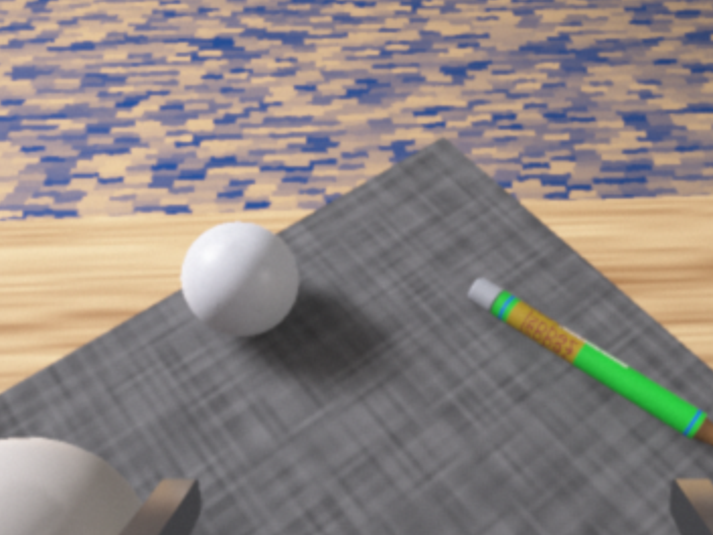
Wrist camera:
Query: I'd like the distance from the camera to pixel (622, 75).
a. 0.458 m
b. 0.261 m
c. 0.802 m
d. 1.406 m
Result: d
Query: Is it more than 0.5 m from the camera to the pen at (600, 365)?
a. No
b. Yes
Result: a
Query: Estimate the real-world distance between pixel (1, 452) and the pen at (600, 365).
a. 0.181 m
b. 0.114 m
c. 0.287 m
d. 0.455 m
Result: a
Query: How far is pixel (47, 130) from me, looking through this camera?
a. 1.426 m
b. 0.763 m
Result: a
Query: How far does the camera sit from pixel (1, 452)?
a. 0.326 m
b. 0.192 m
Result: b
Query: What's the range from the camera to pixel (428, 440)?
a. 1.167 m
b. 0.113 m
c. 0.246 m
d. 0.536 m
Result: c
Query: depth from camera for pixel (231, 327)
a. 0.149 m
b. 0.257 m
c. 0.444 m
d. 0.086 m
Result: b
